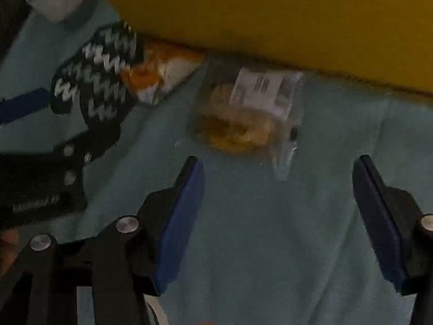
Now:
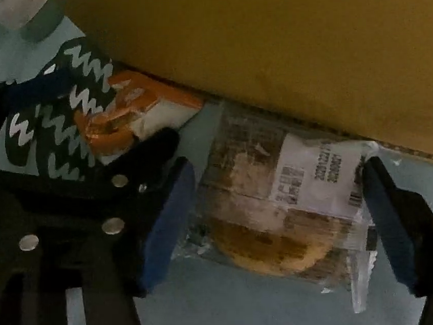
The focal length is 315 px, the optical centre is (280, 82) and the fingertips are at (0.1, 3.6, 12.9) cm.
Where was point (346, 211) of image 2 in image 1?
[275, 111]
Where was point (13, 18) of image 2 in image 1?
[57, 11]
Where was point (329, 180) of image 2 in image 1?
[263, 92]
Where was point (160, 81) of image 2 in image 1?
[175, 45]
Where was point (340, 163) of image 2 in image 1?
[269, 81]
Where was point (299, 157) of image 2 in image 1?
[247, 79]
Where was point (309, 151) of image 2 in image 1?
[253, 75]
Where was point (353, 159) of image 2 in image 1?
[278, 79]
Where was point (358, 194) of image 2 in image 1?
[280, 100]
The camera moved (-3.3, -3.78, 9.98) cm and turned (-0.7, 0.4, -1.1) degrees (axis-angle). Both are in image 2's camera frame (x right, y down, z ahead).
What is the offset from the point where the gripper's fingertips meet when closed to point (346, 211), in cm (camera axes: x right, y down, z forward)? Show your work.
Same point in image 1: (275, 111)
Lens distortion: too large to triangulate
Depth by eye ≈ 11.9 cm
Right of the camera ≈ 2.7 cm
Down from the camera ≈ 5.3 cm
From the fingertips = (right, down, depth) - fingertips = (2.7, 5.3, 11.9) - (0.1, 3.6, 12.9) = (2.6, 1.7, -1.0) cm
Would closing now pinch that exact spot? maybe
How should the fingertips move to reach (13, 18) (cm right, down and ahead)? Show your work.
Same point in image 1: (57, 11)
Lens distortion: too large to triangulate
Depth by eye ≈ 19.6 cm
Right of the camera ≈ -23.2 cm
Down from the camera ≈ -5.6 cm
From the fingertips = (right, down, depth) - fingertips = (-23.2, -5.6, 19.6) - (0.1, 3.6, 12.9) = (-23.3, -9.2, 6.7) cm
Would closing now pinch that exact spot? no
